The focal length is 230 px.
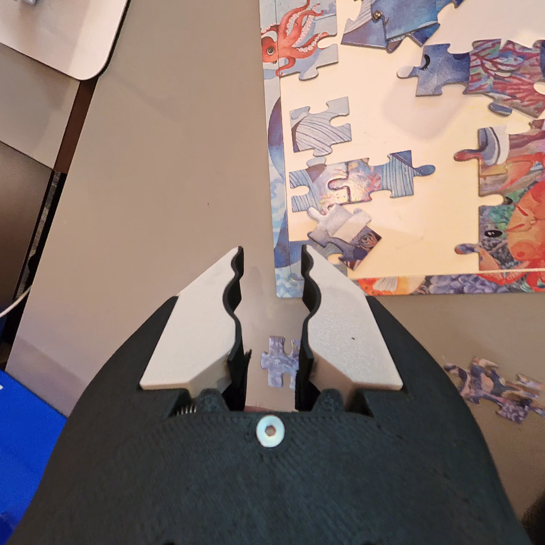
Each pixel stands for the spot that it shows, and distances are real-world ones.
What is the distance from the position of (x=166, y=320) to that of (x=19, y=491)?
0.855 feet

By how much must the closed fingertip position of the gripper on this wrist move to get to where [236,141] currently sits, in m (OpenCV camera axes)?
(-0.032, -0.100, 0.050)

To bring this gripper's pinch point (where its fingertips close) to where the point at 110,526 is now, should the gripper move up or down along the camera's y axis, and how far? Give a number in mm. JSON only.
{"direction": "down", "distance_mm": 57}

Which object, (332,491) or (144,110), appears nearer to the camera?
(332,491)

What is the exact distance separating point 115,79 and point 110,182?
9.8 cm

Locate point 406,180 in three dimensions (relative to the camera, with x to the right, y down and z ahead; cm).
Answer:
(10.3, -7.0, 17.5)

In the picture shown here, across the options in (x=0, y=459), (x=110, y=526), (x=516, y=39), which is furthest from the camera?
(x=0, y=459)

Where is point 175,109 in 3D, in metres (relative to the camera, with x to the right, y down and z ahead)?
(-0.089, -0.151, 0.211)

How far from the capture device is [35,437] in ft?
0.754

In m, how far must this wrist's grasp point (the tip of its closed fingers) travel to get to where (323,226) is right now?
0.060

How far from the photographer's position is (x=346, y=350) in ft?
0.234

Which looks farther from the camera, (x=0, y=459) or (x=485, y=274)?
(x=0, y=459)

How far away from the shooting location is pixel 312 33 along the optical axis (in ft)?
0.596

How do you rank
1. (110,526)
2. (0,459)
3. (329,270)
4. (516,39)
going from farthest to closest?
(0,459) → (516,39) → (329,270) → (110,526)

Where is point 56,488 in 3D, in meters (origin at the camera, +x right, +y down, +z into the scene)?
(-0.042, 0.042, 0.045)

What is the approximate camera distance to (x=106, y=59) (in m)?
0.219

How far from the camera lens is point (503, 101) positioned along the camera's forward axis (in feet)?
0.523

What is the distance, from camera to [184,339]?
7.5cm

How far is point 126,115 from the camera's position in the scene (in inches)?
8.76

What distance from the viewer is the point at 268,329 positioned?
0.207 m

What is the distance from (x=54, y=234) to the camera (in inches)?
9.85

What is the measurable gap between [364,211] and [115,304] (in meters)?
0.259

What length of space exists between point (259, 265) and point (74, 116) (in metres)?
0.249

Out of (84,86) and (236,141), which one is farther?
(84,86)

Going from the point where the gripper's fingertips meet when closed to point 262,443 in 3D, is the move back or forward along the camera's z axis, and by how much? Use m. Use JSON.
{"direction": "back", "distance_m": 0.103}

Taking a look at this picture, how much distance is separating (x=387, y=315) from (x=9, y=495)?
31.8 cm

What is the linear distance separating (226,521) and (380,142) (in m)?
0.220
